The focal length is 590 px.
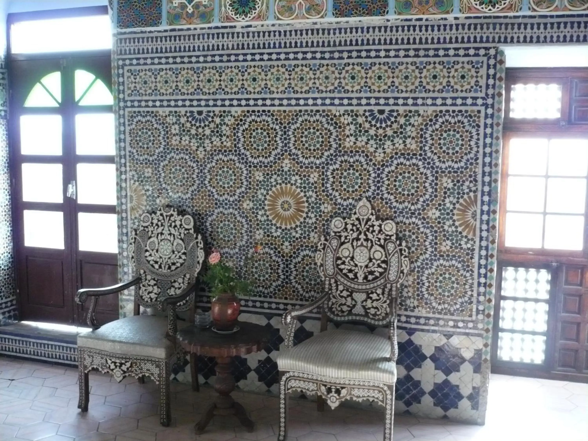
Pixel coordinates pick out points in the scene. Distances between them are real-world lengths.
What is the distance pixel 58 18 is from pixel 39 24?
0.71 feet

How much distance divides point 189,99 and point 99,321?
2.02 meters

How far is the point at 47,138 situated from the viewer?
16.2 feet

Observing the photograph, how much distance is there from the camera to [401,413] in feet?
13.1

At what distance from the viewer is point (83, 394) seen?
12.8 feet

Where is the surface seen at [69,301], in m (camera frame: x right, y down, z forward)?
(-1.93, 0.69, 5.02)

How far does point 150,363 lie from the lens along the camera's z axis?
371 cm

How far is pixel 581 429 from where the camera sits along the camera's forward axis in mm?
3674

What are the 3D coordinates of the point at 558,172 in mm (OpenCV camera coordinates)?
(1938, -351, 4281)

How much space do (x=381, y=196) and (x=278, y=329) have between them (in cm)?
121

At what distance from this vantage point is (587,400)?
161 inches

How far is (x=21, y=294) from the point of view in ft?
17.0

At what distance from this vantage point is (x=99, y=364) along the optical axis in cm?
381

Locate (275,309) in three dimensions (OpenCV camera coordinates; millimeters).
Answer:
(-136, 642, 4215)

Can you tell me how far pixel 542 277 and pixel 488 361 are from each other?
949 millimetres

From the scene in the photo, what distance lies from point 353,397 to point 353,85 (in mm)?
2016

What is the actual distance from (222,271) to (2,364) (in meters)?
2.35

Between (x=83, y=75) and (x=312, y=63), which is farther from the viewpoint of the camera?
(x=83, y=75)

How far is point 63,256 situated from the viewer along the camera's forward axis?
4.98 meters

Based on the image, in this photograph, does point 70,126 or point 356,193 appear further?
point 70,126

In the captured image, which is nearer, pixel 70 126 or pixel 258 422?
pixel 258 422
